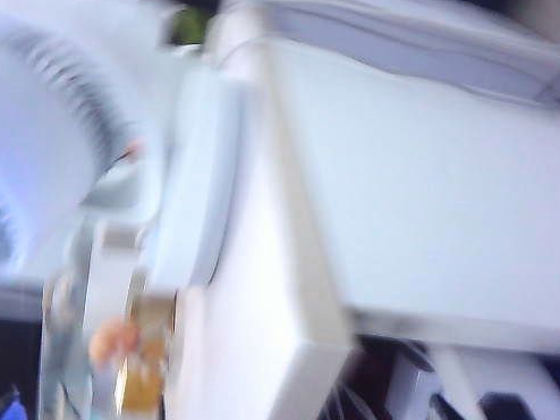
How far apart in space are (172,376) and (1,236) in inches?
11.26

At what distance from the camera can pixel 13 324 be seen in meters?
0.773

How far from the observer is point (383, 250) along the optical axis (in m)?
0.276

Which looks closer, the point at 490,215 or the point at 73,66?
the point at 490,215

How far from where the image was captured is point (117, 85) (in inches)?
15.94

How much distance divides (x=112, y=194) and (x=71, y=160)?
13.0 cm

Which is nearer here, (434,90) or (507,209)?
(507,209)

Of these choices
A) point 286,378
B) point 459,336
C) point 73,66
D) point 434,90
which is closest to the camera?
point 286,378

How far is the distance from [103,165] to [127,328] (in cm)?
20.7

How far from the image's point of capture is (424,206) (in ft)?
1.037

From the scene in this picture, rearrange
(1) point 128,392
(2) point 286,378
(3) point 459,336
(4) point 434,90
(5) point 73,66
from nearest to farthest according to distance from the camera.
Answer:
(2) point 286,378, (3) point 459,336, (5) point 73,66, (4) point 434,90, (1) point 128,392

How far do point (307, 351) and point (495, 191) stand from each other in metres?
0.203

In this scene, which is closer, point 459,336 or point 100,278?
point 459,336

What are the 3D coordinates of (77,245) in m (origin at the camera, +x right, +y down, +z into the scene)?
(-0.275, 0.048, 0.699)

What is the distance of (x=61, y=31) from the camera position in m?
0.384

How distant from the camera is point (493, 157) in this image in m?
0.387

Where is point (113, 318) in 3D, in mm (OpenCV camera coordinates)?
(-247, 161, 767)

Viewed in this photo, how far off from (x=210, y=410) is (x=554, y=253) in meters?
0.251

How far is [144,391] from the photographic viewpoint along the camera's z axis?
70.9 centimetres

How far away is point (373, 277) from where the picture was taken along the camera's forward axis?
0.258 meters

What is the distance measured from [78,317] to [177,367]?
257mm

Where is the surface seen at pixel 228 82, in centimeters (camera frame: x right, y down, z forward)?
(-4.3, -10.7, 42.9)

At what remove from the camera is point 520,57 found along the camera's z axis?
637 mm
